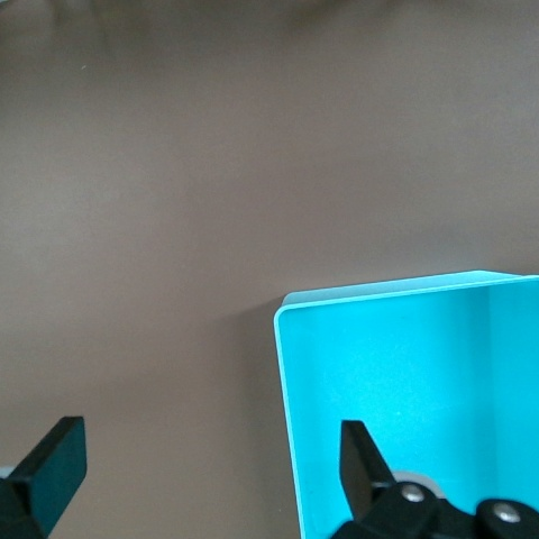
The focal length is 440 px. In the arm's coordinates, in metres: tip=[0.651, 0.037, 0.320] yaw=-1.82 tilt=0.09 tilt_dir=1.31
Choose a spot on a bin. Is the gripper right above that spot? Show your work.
Bin: pixel (421, 393)
Spot straight below the gripper: (257, 291)
Error right in the image ≈ 0.179 m
Error up in the image ≈ -0.112 m
Image right, in the arm's axes = (cos(yaw), sin(yaw)) = (cos(-1.82), sin(-1.82)) = (-0.247, -0.969)
Image up, in the arm's axes = (-sin(yaw), cos(yaw)) = (0.969, -0.247)
Move = error right · image right + error up · image up = 0.179 · (-0.247, -0.969) + (-0.112) · (0.969, -0.247) = (-0.153, -0.146) m
Goal = tip + move = (0.651, 0.037) + (-0.153, -0.146) = (0.498, -0.109) m
Length of the move = √((-0.153)² + (-0.146)²) = 0.211 m
Lined up (within 0.02 m)? 0.211 ≥ 0.02, so no
